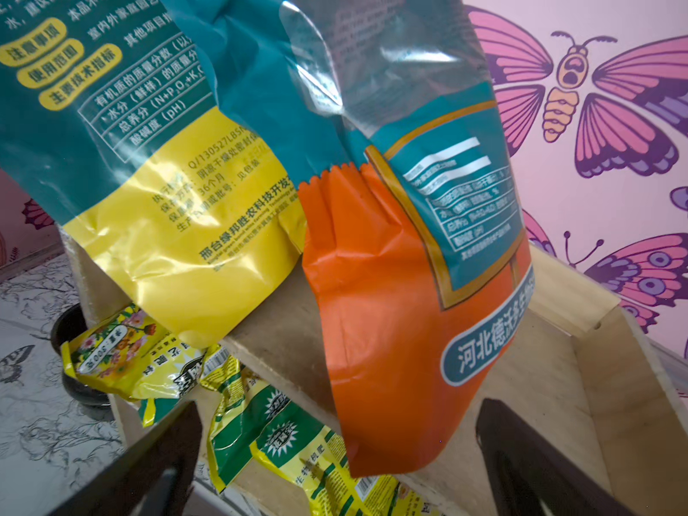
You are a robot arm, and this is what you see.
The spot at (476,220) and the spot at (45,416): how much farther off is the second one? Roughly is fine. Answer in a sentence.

Depth difference is 31 centimetres.

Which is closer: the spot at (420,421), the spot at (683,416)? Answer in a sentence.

The spot at (420,421) is closest.

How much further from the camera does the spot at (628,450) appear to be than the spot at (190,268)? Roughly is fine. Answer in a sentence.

The spot at (628,450) is 7 centimetres farther back.

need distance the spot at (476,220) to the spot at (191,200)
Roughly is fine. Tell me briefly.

Roughly 12 centimetres in a straight line.

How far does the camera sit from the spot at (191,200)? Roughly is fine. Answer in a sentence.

Its depth is about 13 centimetres.

